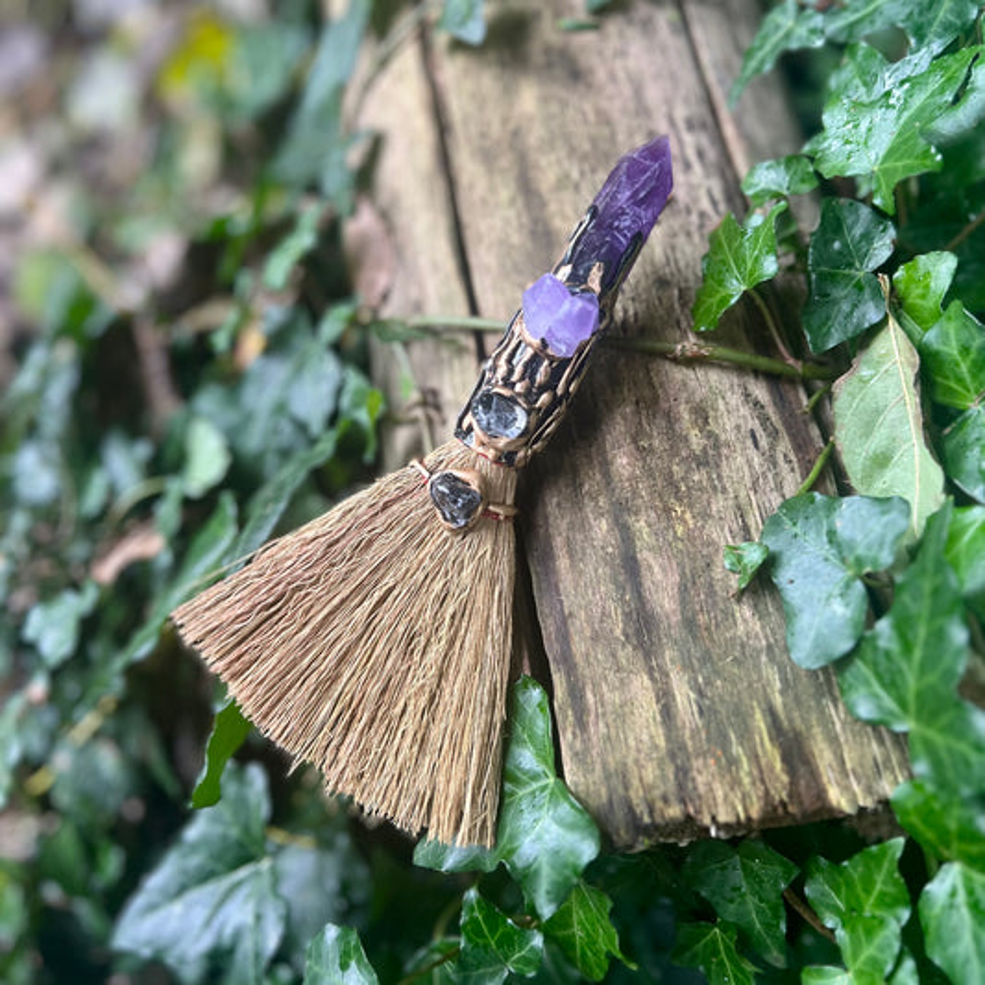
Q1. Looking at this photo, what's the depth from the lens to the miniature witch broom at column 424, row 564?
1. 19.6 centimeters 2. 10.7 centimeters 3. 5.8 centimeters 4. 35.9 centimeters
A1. 4.

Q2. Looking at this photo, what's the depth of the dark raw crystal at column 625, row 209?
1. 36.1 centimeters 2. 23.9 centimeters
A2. 1.

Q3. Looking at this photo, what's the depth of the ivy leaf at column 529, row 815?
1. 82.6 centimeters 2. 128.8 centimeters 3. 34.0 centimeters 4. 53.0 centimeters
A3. 3.

